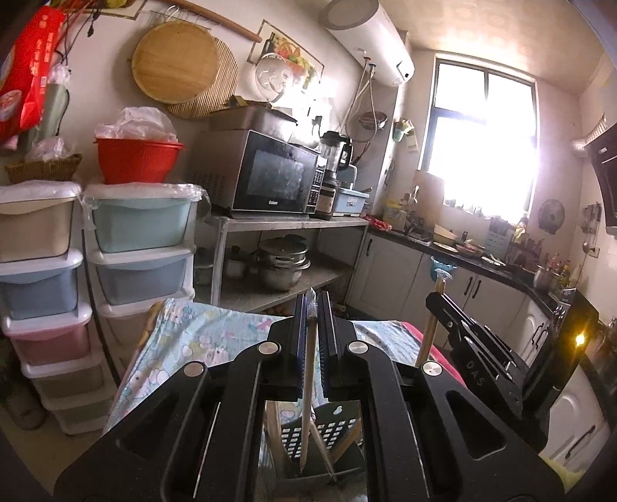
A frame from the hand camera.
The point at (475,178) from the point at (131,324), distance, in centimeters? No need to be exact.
245
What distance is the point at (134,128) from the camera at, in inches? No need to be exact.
18
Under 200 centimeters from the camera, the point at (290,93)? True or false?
true
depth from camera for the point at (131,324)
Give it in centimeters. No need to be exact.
53
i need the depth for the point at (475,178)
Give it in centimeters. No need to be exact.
167
